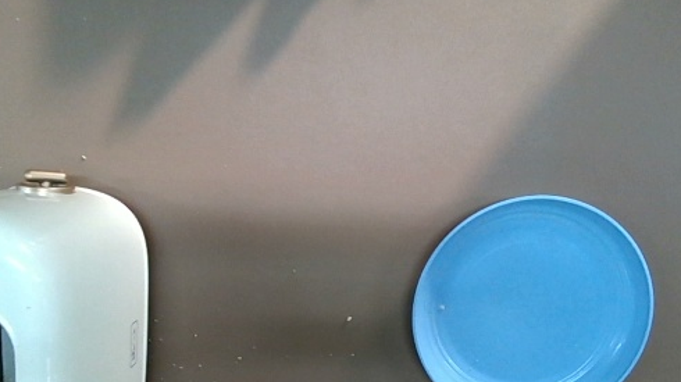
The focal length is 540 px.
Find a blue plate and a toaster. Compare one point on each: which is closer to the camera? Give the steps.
Blue plate: at (534, 302), depth ≈ 46.2 cm
Toaster: at (21, 279), depth ≈ 29.6 cm
Depths: 29.6 < 46.2
Closer: toaster
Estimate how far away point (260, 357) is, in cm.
47.9
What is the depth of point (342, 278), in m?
0.464
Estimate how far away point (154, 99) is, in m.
0.432
